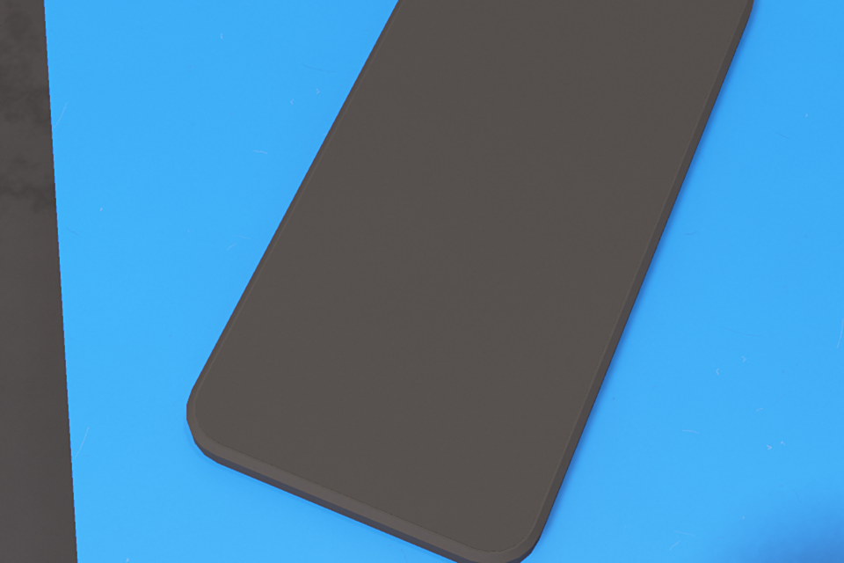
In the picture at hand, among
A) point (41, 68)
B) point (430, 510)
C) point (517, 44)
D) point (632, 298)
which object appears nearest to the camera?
point (430, 510)

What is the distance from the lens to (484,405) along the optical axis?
0.994 ft

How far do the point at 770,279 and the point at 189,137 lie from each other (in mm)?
130

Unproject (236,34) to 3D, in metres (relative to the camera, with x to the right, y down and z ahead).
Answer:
(-0.043, -0.057, 0.352)

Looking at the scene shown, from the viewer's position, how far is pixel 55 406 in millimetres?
794

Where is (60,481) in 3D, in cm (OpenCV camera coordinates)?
(-18.3, 10.1, 77.6)

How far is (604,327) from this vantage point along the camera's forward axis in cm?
31.1

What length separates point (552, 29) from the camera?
0.343 m

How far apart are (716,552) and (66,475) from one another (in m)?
0.536

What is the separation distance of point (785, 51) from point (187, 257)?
14.3 cm

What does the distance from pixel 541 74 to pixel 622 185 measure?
0.107 ft

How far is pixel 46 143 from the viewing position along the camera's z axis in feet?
2.835

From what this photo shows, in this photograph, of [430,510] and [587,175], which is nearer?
[430,510]

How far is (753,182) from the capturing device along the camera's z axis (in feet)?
1.101

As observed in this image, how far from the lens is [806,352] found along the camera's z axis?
318mm

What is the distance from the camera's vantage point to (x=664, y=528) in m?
0.301

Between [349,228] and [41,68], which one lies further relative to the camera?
[41,68]

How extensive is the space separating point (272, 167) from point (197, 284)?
0.032 metres

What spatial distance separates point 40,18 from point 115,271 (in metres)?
0.619

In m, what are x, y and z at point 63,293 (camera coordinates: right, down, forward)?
(-0.075, 0.002, 0.323)

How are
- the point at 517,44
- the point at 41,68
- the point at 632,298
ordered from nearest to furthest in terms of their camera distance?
the point at 632,298 → the point at 517,44 → the point at 41,68

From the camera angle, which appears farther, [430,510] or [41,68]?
[41,68]

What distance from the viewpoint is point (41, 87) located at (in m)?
0.881
